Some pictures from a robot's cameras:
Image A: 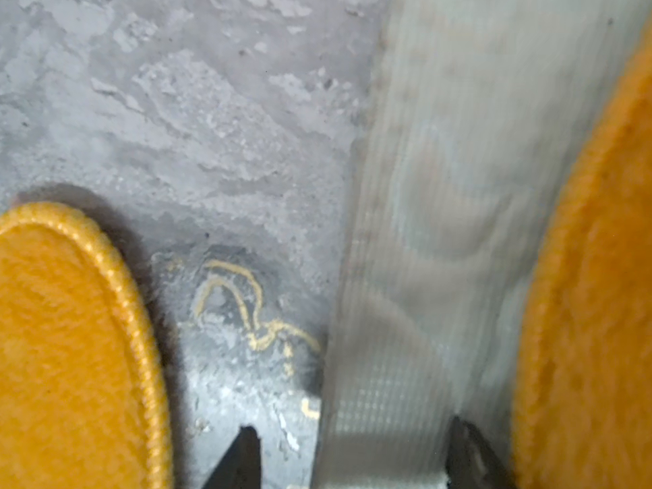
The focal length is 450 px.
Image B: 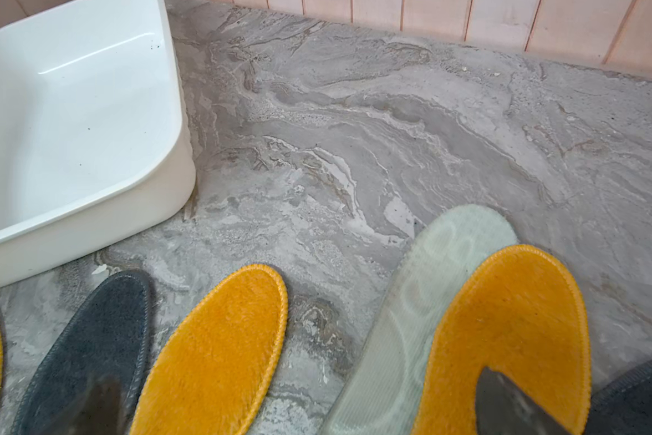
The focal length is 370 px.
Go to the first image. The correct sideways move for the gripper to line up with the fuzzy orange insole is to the left.
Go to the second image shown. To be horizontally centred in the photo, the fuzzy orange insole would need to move right.
